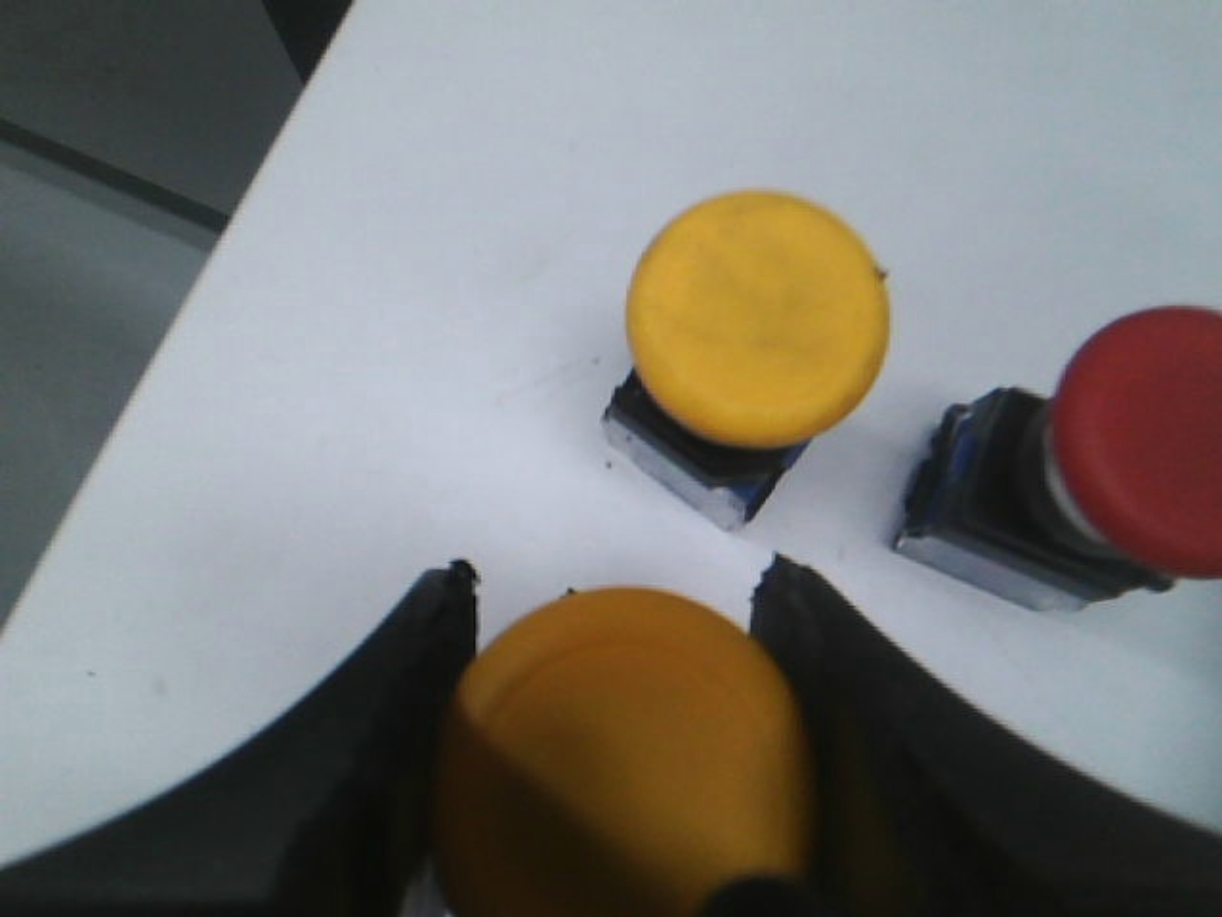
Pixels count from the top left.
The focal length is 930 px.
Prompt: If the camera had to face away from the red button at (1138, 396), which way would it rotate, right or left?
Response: left

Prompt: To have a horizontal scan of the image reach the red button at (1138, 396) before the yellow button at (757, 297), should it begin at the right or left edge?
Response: right

